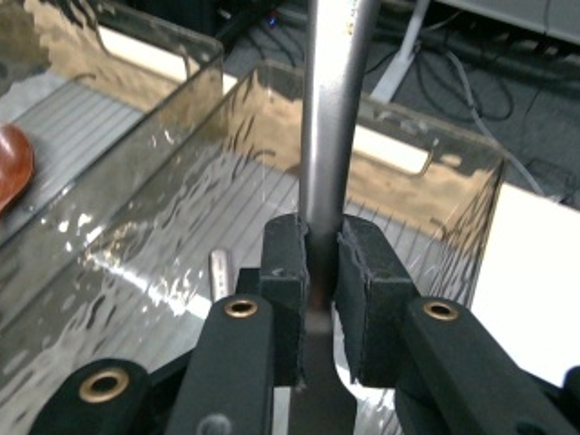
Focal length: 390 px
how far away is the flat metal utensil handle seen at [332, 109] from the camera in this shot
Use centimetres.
7.9

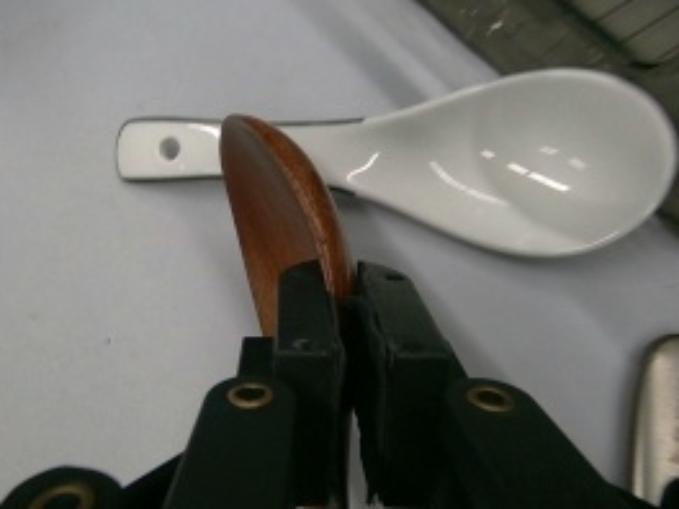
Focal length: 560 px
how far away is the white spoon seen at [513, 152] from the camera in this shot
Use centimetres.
13.6

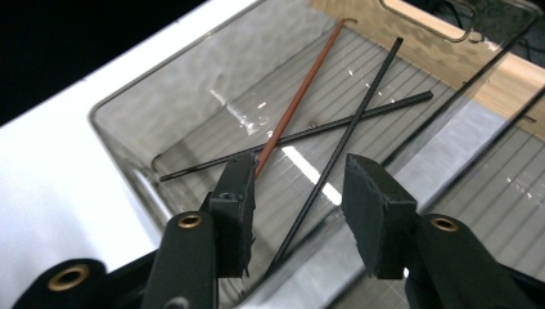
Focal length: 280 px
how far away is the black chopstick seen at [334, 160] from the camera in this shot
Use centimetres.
21.7

